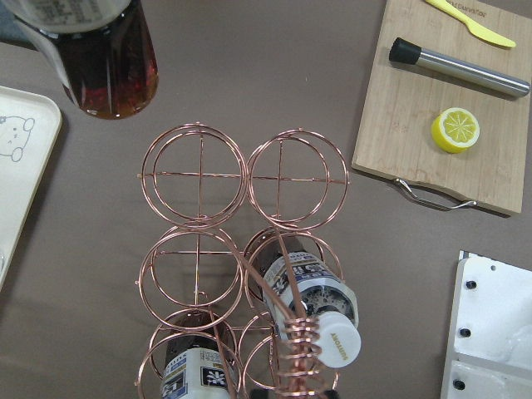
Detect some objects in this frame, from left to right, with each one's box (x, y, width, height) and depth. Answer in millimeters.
1. white tray: [0, 86, 62, 203]; 485 mm
2. dark brown bottle: [15, 0, 143, 119]; 182 mm
3. copper wire bottle rack: [135, 122, 213, 277]; 495 mm
4. dark brown bottle: [161, 312, 68, 87]; 302 mm
5. wooden cutting board: [352, 0, 180, 214]; 523 mm
6. metal muddler: [389, 37, 141, 60]; 529 mm
7. yellow knife: [426, 0, 90, 47]; 583 mm
8. yellow lemon half: [431, 107, 49, 46]; 514 mm
9. white tray: [441, 251, 91, 148]; 463 mm

